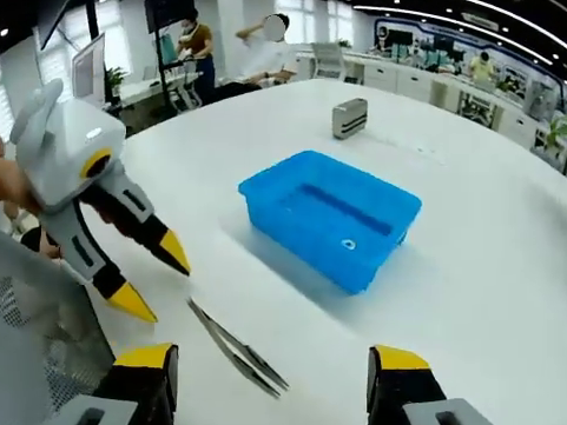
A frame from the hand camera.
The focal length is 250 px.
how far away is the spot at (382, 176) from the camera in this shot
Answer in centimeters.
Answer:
37.8 cm.
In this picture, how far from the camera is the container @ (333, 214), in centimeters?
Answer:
30.3 cm.
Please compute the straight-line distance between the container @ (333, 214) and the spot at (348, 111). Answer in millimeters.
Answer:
264 mm.
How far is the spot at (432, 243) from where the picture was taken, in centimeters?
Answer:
26.2 cm.
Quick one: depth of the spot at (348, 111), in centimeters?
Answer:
45.5 cm.
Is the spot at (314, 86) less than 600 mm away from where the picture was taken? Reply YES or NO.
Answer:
NO.
